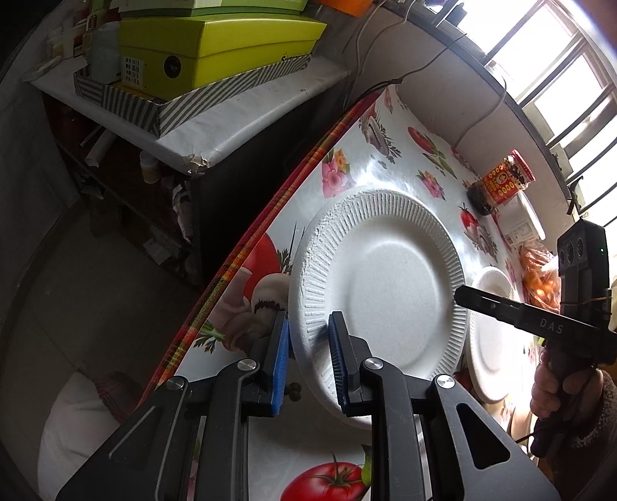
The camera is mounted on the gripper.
Measure how far the point at (398, 329) and the point at (270, 229) are from each other. Give it in millimetres. A rough figure will do.
Answer:
I get 110 millimetres.
whats closer to the camera the point at (263, 454) or the point at (398, 329)
Answer:
Closer: the point at (263, 454)
Depth difference? the point at (189, 276) vs. the point at (490, 192). Give it in millimetres. A rough figure will do.
Answer:
The point at (189, 276) is farther by 384 millimetres.
Tell me by how much the point at (348, 194) is farther from the camera than the point at (184, 390). Give it in millimetres. A rough figure will do.
Answer:
The point at (348, 194) sits 82 millimetres further back.
Guess how far the point at (270, 229) is from the lens. Give it in millimetres. A rough figure will do.
Answer:
Its depth is about 147 millimetres.
Estimate, in the real 3D scene, the distance from the point at (263, 454) to the point at (189, 276). Give it in millimetres. A rough figure will do.
Answer:
About 688 millimetres, straight-line.
Using depth, how far is the point at (348, 194) from the point at (490, 192) in millimetres? A rough figure will do.
Answer:
Roughly 344 millimetres in a straight line.
